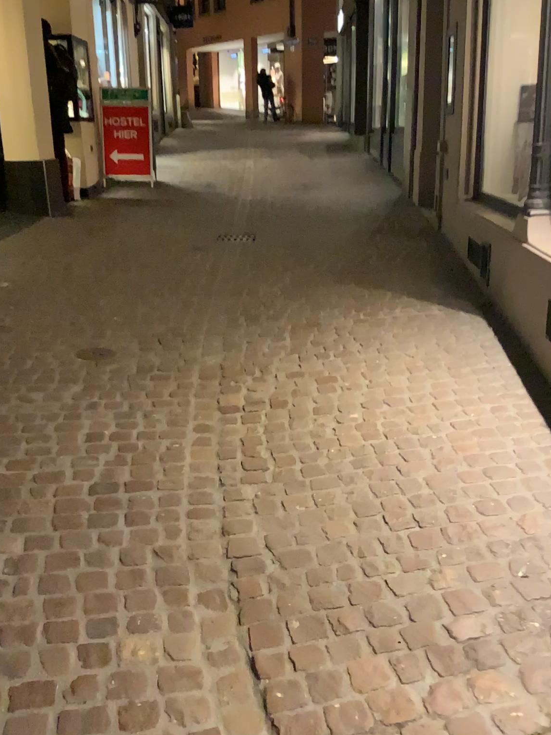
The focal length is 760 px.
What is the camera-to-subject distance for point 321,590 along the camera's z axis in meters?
2.09

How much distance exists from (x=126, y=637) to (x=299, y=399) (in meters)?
1.59

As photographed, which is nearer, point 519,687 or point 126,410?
point 519,687

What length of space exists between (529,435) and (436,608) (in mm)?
1102

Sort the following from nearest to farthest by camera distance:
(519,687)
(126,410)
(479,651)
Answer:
(519,687), (479,651), (126,410)

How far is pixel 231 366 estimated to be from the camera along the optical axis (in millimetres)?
3732

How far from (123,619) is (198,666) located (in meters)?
0.27

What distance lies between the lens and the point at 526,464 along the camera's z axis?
2.65 meters

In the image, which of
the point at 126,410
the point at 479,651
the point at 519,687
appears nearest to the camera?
the point at 519,687

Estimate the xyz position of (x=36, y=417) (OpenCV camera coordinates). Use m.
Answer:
(-0.98, 0.21, 3.14)

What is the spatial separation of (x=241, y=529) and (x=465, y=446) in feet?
3.09

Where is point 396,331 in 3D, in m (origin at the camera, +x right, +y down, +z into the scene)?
(0.66, -0.20, 4.14)

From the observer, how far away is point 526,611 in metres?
1.94

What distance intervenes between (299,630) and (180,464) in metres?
0.99

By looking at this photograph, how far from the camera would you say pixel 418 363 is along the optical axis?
3652 mm

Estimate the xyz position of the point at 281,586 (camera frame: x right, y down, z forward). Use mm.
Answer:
(17, 611, 2110)

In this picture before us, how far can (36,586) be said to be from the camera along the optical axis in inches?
82.3

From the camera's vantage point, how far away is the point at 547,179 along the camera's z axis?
369 cm

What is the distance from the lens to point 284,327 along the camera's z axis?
4.29 metres

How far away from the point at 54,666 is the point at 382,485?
1225 mm

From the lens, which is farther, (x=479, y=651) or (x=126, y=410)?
(x=126, y=410)

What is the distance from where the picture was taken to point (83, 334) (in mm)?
4184
